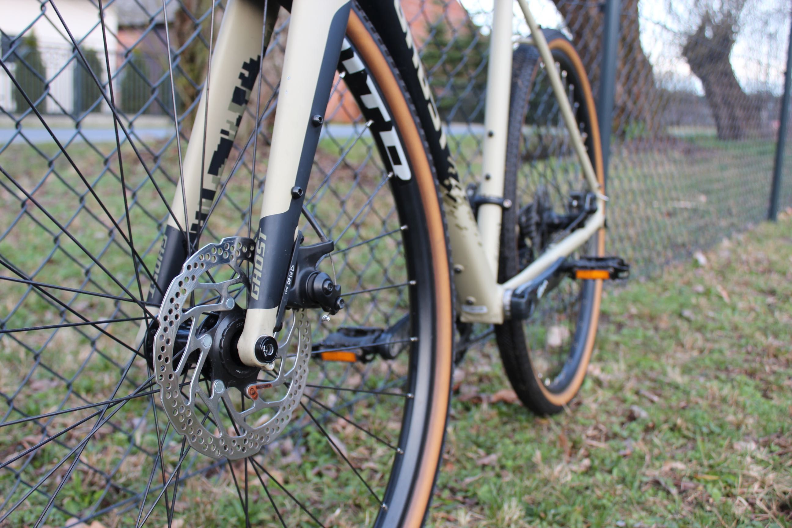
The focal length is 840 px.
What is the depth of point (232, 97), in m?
0.813
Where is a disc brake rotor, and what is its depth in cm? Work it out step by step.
Position in the image: (198, 357)
Opposite edges: (199, 249), (244, 457)
Size in the image = sqrt((244 - 199)^2 + (457 - 249)^2) = 213 px
True size ≈ 18.5 cm
Depth = focal length * true size / size in the image = 840 * 18.5 / 213 = 73.0 cm
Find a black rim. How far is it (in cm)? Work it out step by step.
Position in the image: (566, 291)
Opposite edges: (552, 51), (559, 391)
Size in the image = sqrt((559 - 552)^2 + (391 - 51)^2) = 340 px
True size ≈ 53.0 cm
Depth = focal length * true size / size in the image = 840 * 53.0 / 340 = 130.9 cm
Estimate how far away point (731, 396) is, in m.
1.159
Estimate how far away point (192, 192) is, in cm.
80.7
